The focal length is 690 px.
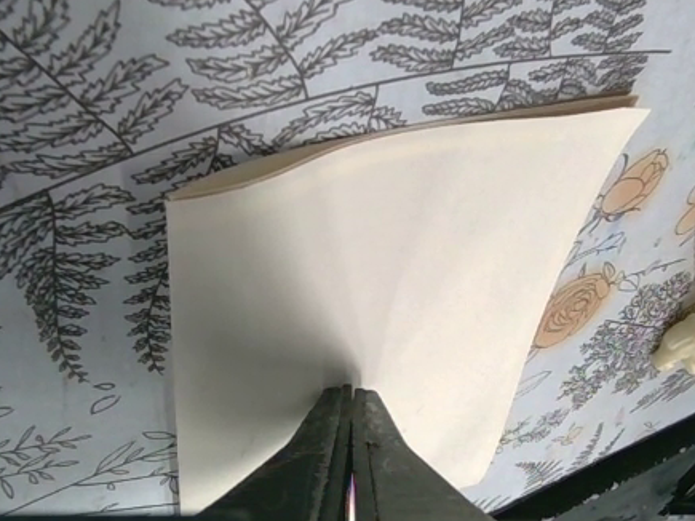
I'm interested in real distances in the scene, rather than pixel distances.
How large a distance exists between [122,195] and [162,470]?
66 millimetres

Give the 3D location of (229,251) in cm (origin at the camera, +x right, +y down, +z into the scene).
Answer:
(-1.8, -0.1, 10.5)

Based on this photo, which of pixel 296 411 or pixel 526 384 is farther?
pixel 526 384

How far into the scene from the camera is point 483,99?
114 mm

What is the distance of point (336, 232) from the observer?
115mm

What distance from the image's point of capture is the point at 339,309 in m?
0.128

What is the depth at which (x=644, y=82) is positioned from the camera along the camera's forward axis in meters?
0.134

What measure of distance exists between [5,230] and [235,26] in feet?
0.124

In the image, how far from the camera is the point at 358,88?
10.0 cm

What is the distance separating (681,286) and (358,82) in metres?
0.156

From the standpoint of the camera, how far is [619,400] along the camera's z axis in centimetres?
25.2

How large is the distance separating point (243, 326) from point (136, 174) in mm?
37

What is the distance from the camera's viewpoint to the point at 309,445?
0.344 ft

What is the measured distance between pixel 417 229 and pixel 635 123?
51 millimetres

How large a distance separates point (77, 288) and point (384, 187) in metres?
0.050

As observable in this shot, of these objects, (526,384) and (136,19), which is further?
(526,384)

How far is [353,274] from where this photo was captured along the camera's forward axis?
12.4 cm

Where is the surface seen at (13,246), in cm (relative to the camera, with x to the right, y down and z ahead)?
(-4.2, -0.2, 8.8)

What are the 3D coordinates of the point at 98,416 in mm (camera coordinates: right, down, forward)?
(-42, 27, 115)

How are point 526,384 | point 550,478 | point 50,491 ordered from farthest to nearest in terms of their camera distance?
point 550,478, point 526,384, point 50,491

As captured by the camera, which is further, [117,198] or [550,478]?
[550,478]

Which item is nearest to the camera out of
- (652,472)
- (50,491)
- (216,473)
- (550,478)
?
(50,491)

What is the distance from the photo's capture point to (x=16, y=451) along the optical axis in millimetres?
110
